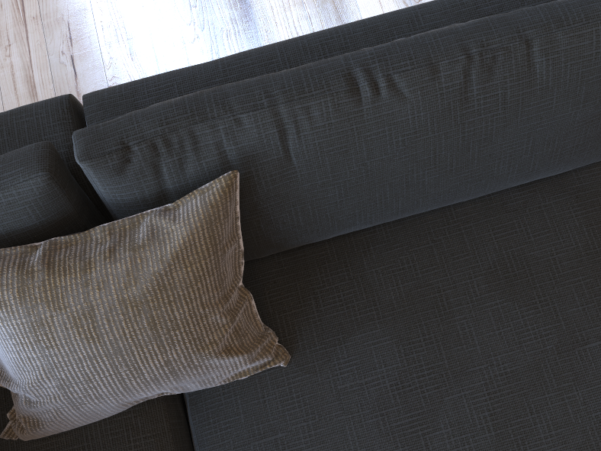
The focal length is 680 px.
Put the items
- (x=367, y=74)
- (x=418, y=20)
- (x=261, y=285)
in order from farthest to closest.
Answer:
(x=261, y=285)
(x=418, y=20)
(x=367, y=74)

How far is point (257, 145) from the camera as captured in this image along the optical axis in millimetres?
1035

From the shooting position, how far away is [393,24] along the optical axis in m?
1.15

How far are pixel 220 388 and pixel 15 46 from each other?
1.21 meters

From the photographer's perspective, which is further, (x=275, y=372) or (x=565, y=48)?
(x=275, y=372)

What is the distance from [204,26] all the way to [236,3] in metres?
0.11

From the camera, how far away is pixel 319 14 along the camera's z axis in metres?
1.85

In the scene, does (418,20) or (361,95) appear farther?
(418,20)

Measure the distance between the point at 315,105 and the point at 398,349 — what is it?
458mm

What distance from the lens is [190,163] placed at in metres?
1.04

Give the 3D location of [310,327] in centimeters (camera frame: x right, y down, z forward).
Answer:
(2, 18, 122)

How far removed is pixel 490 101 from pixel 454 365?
17.9 inches

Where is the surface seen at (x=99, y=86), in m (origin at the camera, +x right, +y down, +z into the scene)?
(-0.53, -0.37, 1.84)

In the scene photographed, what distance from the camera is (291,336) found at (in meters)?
1.21

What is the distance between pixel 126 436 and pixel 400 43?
808 mm

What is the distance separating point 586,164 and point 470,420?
1.73ft

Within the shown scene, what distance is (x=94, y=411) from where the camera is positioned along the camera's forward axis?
1126 millimetres

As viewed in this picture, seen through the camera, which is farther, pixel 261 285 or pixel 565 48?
pixel 261 285

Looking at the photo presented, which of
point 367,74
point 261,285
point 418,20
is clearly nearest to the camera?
point 367,74

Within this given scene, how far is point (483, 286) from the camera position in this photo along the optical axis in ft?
3.97

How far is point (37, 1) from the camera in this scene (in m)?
1.93

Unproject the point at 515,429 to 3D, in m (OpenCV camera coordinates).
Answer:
(0.37, 0.35, 1.12)

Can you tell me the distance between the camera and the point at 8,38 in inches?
75.1
